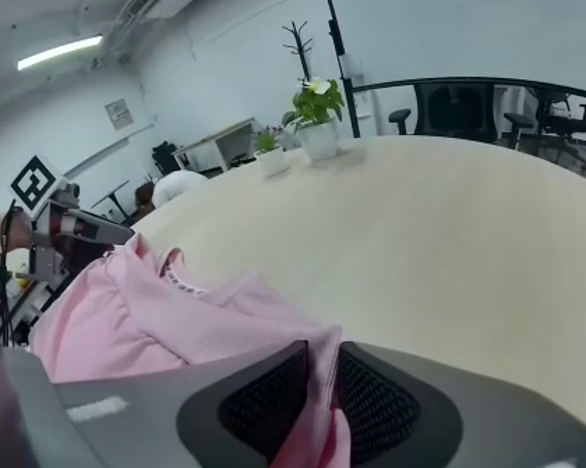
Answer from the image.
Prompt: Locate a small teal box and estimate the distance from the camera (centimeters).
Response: I can't find the small teal box in this picture.

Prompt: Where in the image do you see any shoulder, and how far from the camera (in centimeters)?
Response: <148, 309>, 17 centimeters

